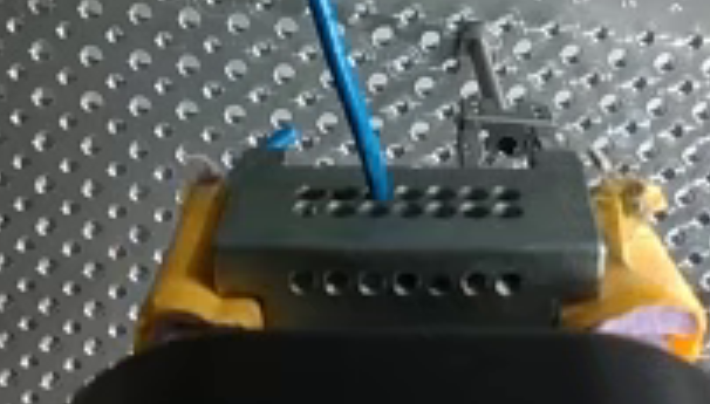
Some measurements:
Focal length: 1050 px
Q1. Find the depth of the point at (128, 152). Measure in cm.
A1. 46.1 centimetres

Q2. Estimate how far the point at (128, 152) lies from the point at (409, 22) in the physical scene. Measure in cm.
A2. 13.5 centimetres

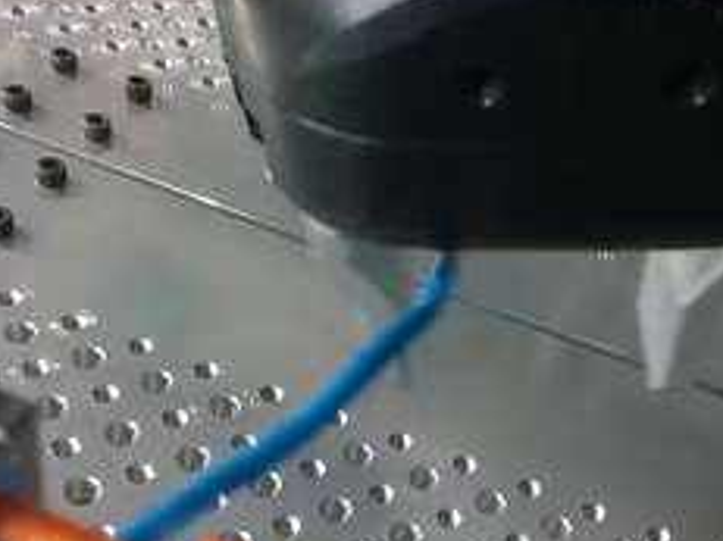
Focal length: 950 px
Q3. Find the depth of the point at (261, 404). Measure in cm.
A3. 27.4 centimetres

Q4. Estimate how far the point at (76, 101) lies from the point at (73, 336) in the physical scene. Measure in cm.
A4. 11.6 centimetres

